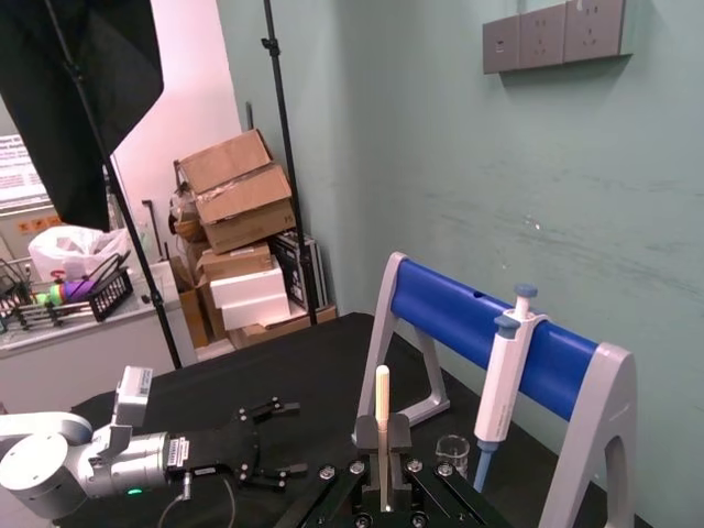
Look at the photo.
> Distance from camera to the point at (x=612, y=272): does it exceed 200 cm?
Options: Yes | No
No
